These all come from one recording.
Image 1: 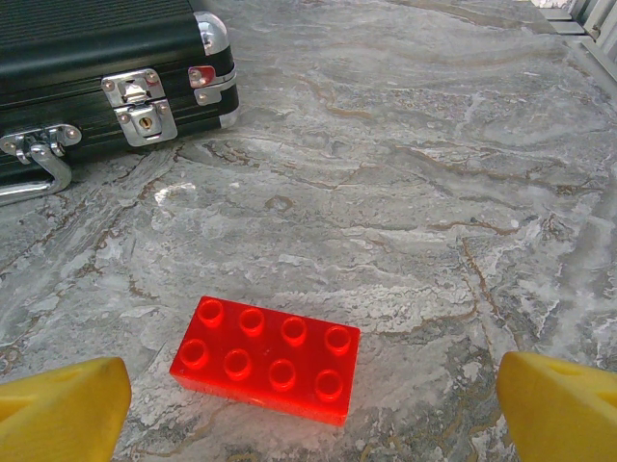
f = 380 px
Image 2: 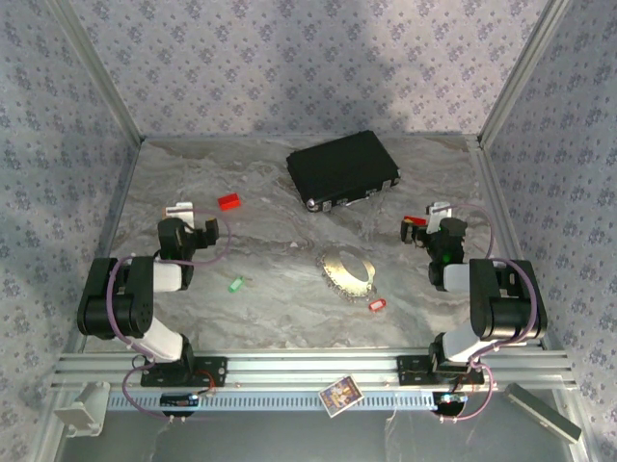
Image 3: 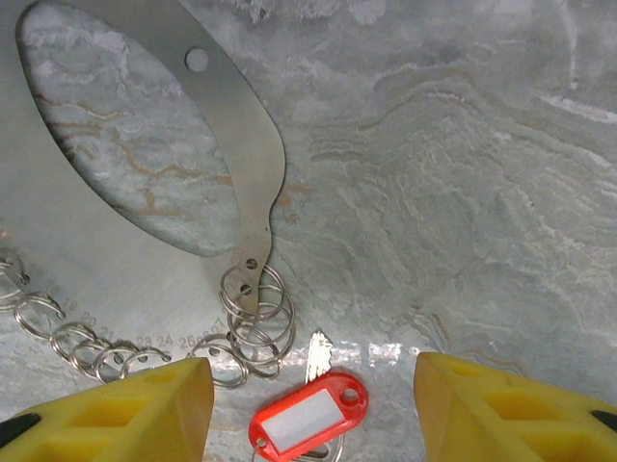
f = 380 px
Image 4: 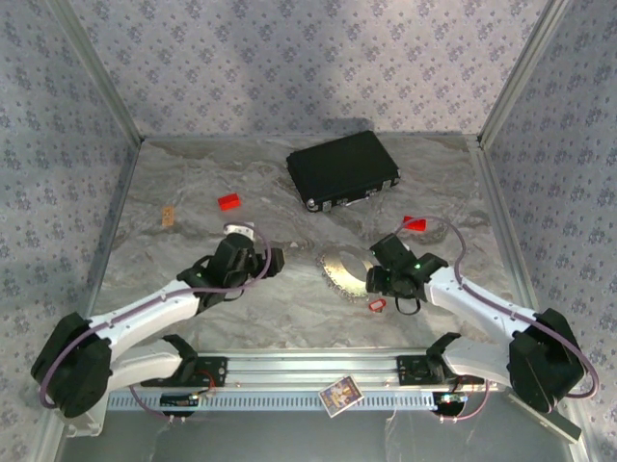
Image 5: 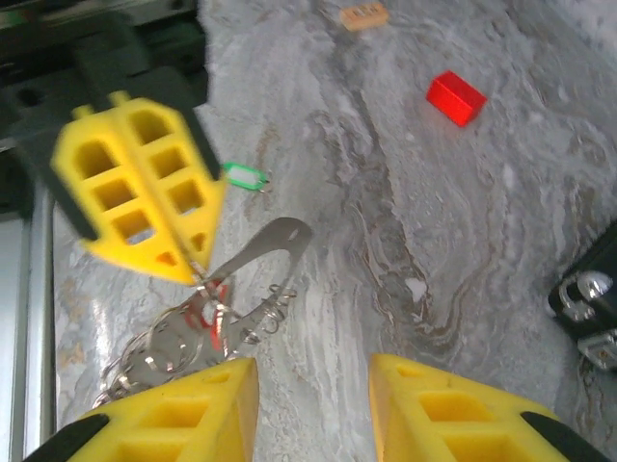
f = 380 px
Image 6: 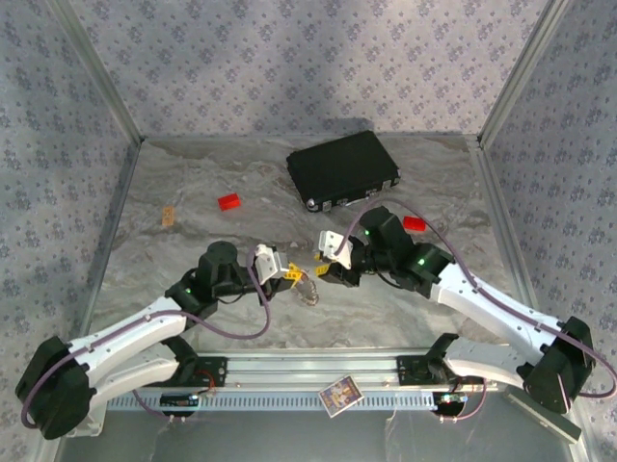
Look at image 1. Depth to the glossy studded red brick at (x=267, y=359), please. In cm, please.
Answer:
13.2 centimeters
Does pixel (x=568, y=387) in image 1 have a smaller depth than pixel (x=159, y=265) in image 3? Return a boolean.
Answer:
true
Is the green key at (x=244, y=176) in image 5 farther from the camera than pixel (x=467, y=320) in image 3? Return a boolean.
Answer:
true
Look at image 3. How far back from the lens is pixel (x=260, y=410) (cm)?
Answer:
14.4 centimeters
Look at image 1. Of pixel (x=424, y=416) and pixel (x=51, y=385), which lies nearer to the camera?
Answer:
pixel (x=51, y=385)
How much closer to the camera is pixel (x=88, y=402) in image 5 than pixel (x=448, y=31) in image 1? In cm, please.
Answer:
5.9 centimeters
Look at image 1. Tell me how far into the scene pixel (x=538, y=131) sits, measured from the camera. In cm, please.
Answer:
24.1 centimeters
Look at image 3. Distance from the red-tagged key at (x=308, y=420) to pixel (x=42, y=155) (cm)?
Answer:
14.5 centimeters
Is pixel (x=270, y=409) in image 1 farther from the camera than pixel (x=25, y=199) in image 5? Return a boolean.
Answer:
false
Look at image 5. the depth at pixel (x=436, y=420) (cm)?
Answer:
7.3 centimeters
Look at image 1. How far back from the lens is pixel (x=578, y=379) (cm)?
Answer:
7.3 centimeters
